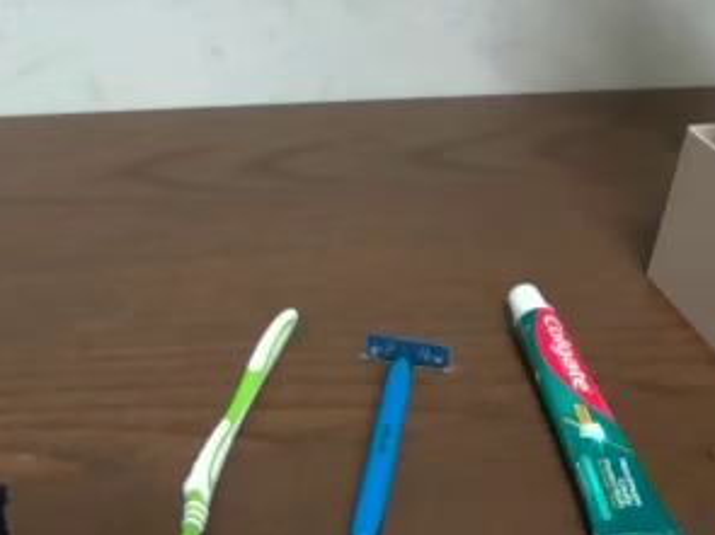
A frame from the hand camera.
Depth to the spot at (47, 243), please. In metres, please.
Its depth is about 0.45 m.
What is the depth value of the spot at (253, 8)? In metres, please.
0.57 m or so.
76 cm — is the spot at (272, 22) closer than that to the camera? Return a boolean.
true
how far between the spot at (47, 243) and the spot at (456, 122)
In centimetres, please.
Roughly 31 cm.
